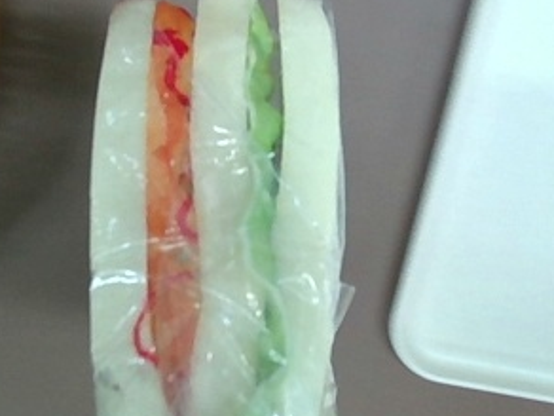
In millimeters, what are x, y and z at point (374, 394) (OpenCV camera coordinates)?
(55, 103, 416)

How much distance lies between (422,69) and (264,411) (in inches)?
10.70

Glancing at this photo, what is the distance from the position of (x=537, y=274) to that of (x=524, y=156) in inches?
2.59

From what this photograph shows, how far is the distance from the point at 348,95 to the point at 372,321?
0.12m

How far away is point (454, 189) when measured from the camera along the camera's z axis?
371 millimetres

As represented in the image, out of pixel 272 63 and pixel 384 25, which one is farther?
pixel 384 25

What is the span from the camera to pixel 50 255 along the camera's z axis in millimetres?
396

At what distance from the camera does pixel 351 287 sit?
15.50 inches

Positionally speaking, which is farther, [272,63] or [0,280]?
[0,280]

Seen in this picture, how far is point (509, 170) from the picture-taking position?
1.203ft

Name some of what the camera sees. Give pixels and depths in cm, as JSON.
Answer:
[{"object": "sandwich", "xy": [213, 291], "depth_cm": 11.2}]

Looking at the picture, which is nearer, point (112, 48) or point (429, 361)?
point (112, 48)

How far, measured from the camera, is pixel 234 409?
110mm

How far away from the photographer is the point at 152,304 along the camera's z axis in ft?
0.37

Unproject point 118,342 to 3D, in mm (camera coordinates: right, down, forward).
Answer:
(-23, 20, 113)

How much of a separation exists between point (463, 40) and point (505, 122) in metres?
0.05

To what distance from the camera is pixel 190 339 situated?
0.11 meters

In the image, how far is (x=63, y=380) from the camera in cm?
42.1
